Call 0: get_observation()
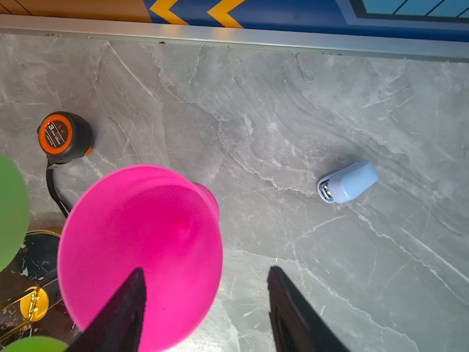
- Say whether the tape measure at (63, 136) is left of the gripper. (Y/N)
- Y
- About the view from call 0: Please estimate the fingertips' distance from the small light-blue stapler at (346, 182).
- about 19.4 centimeters
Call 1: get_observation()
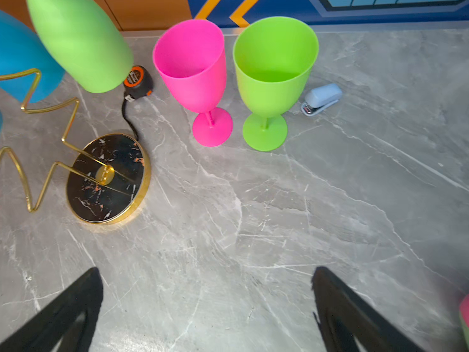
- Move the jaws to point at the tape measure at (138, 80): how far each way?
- left 14.1 centimeters, then up 2.7 centimeters
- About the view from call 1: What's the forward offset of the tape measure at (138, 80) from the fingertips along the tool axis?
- about 37.1 centimeters
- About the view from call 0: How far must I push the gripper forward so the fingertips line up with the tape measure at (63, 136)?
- about 17.4 centimeters
